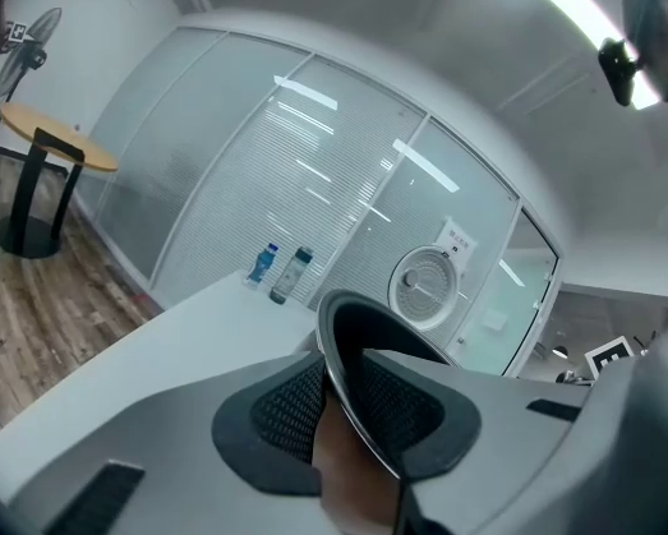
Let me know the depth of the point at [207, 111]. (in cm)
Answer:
That's 111.6 centimetres.
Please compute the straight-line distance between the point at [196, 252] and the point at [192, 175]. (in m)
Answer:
Approximately 0.567 metres.
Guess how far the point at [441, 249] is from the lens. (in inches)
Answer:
Close to 21.5 inches.
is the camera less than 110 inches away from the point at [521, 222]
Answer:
Yes
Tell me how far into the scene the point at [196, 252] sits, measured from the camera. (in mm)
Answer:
About 1211 millimetres from the camera.
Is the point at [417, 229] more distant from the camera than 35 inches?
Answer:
Yes
